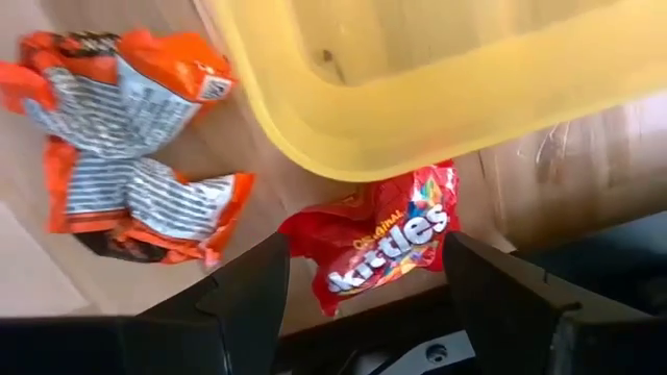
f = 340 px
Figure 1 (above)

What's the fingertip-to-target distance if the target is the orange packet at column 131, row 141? 8 centimeters
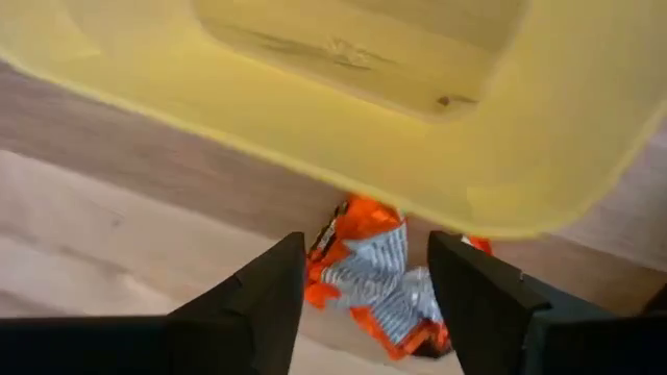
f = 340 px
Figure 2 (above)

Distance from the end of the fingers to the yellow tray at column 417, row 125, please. 5 centimeters
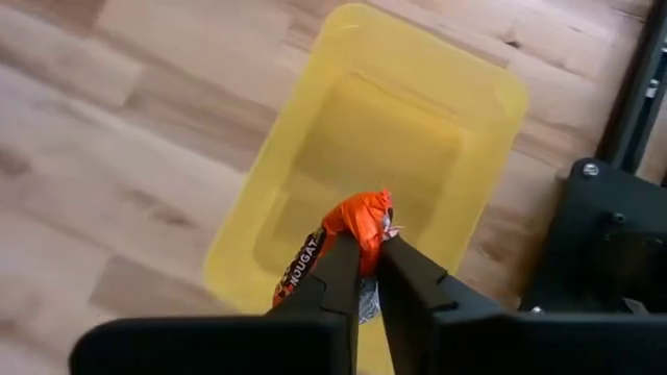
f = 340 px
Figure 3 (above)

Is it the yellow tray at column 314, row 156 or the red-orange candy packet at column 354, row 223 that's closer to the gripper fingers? the red-orange candy packet
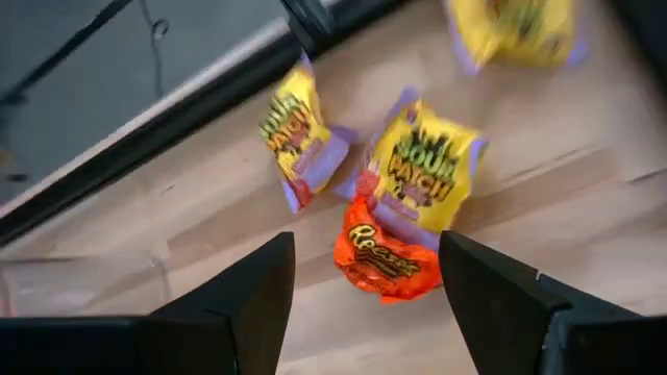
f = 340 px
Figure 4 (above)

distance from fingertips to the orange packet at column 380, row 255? 8 centimeters
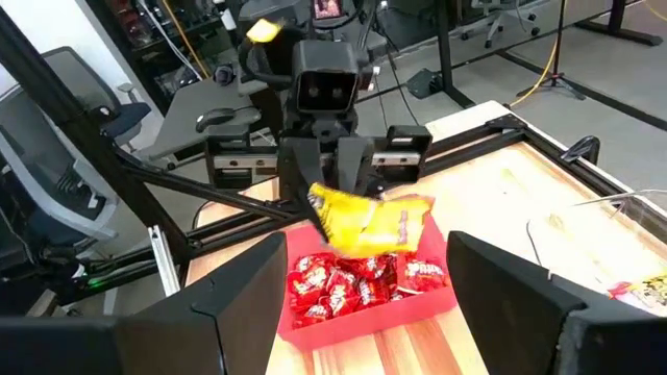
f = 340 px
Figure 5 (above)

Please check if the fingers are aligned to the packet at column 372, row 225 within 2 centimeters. no
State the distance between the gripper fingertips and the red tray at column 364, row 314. 34 centimeters
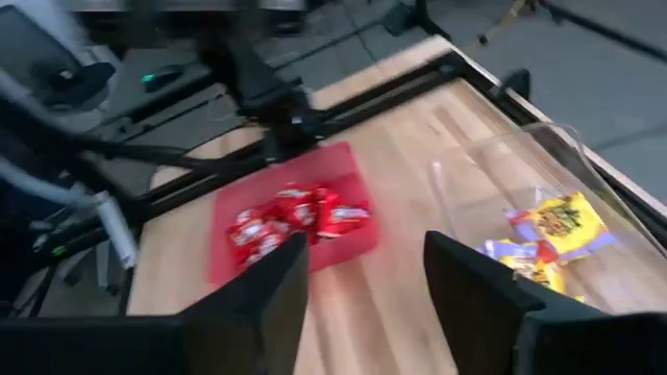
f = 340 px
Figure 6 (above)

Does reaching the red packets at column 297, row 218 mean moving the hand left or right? left
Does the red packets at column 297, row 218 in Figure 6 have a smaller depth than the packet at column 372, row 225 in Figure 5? no
